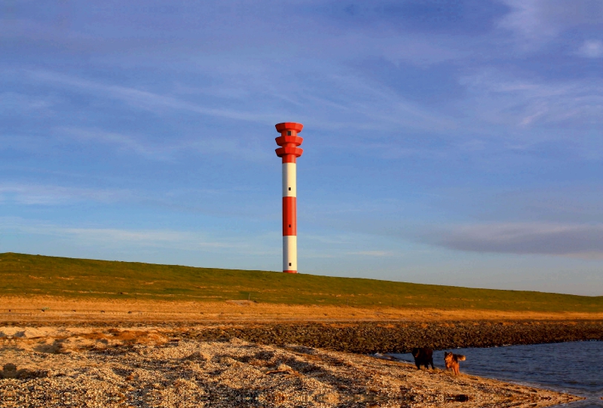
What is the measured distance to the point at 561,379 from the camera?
935 inches

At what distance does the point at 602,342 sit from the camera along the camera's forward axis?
41156mm

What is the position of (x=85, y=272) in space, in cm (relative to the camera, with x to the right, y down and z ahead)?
(-2256, 720, 6128)

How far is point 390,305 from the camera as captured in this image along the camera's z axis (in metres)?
63.4

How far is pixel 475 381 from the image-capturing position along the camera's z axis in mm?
20453

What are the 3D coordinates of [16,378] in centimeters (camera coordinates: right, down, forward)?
(-750, 458, 1541)

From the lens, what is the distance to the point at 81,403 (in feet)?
43.6

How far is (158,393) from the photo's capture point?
14578 millimetres

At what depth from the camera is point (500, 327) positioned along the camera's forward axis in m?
47.8

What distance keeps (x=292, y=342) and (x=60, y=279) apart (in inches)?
1367

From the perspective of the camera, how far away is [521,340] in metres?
38.8

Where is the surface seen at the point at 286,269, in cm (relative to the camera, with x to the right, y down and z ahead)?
(-197, 842, 7488)

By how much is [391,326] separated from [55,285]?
98.2 feet

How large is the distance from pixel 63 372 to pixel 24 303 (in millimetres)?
28476

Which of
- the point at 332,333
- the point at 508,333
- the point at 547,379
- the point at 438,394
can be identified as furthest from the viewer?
the point at 508,333

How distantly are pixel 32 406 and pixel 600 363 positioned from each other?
26660mm

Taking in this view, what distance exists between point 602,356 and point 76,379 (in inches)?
1120

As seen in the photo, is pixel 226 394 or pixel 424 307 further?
pixel 424 307

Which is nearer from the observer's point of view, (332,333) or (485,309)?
(332,333)

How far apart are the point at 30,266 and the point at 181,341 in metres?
41.7

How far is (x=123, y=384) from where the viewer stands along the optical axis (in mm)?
15203

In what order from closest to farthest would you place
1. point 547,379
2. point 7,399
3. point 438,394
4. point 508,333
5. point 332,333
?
point 7,399 → point 438,394 → point 547,379 → point 332,333 → point 508,333

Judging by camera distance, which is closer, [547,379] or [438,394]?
[438,394]
